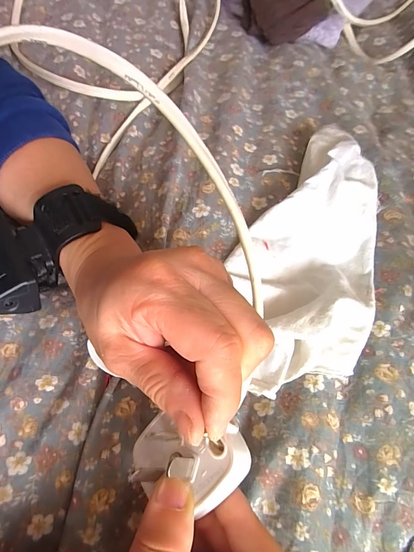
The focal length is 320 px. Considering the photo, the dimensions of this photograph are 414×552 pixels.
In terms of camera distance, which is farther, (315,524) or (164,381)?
(315,524)

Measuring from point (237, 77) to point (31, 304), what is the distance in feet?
0.97

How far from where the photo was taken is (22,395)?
16.9 centimetres

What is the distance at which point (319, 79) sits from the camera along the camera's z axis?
378 mm

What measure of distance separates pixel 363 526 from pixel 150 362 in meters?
0.15

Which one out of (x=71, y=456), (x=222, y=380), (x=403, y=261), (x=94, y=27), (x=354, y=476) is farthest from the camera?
(x=94, y=27)

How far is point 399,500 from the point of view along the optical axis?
181mm

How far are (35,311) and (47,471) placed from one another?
106 millimetres

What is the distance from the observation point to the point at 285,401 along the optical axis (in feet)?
0.66

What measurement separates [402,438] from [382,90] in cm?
35.7

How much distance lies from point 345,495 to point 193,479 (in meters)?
0.10

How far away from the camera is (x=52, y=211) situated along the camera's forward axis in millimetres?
194

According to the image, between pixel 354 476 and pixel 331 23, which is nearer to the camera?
pixel 354 476

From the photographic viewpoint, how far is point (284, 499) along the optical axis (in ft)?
0.56

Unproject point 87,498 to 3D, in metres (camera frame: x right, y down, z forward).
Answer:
(-0.064, 0.119, 0.149)

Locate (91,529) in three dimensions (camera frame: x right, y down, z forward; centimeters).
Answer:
(-6.1, 13.3, 14.5)

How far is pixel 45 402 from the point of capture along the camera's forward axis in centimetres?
17.2

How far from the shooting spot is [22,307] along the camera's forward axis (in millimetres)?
198

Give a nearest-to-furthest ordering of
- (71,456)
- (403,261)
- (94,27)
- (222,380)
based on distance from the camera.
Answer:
(222,380), (71,456), (403,261), (94,27)

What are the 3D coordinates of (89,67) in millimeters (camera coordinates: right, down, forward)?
(-125, -209, 347)

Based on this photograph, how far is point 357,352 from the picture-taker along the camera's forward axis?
0.703 ft

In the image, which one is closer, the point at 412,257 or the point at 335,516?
the point at 335,516

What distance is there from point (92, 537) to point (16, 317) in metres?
0.14
